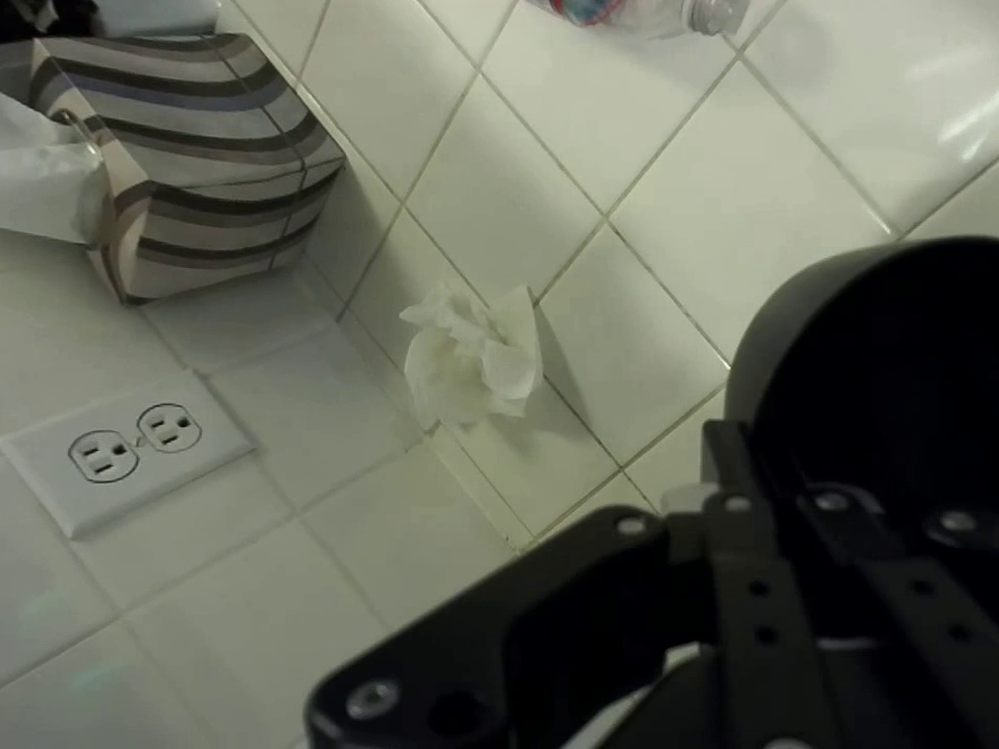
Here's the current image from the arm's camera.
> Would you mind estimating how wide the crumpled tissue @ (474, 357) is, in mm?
About 85 mm.
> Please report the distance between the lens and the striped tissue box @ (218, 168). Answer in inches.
That's 17.5 in.
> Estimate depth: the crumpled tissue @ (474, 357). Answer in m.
Its depth is about 0.490 m.
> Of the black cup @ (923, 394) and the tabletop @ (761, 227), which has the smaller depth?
That would be the black cup.
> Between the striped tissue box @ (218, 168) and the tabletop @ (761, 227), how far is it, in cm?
The distance is about 31.2 cm.
